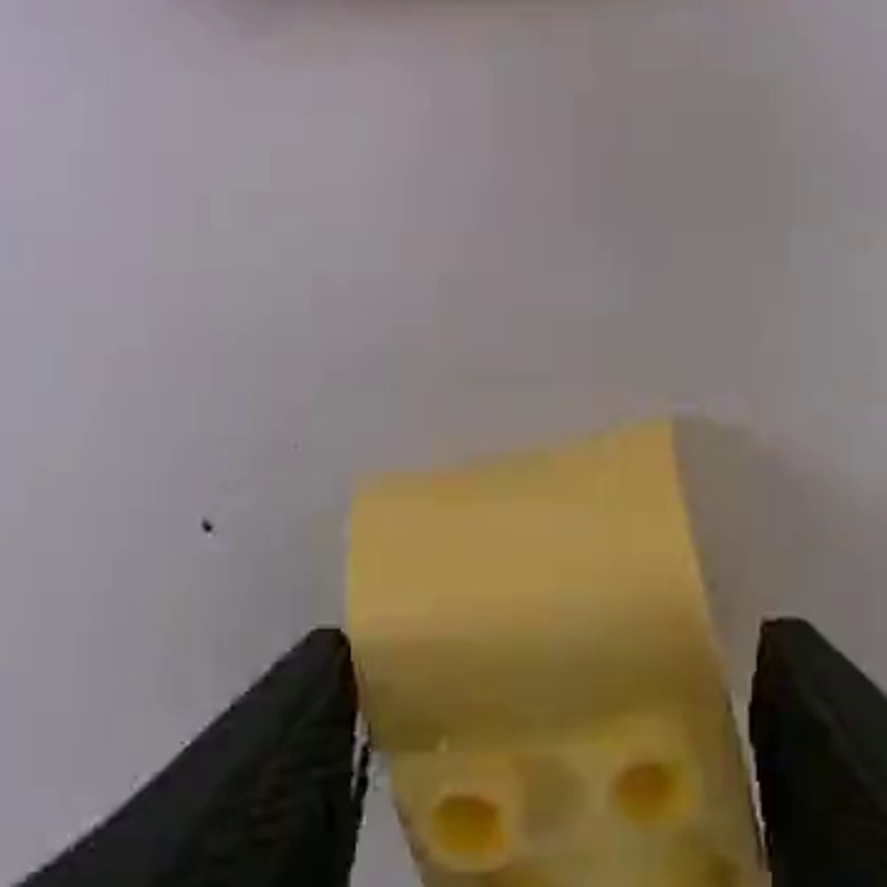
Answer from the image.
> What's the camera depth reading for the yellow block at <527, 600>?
The depth of the yellow block at <527, 600> is 81 mm.
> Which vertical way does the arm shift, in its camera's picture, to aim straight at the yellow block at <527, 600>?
Seen from the hand camera, aiming at the yellow block at <527, 600> calls for a shift up.
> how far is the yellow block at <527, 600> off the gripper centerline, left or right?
Lining my fingers up with the yellow block at <527, 600> takes a sideways move of 3 mm left.
